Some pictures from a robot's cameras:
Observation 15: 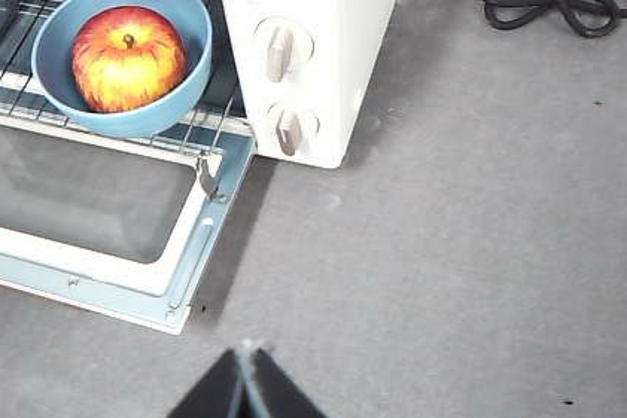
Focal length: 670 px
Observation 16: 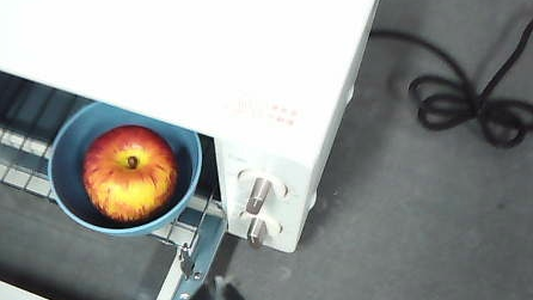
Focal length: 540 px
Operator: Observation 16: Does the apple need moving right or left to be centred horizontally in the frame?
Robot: Right.
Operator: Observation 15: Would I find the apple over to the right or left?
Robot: Left.
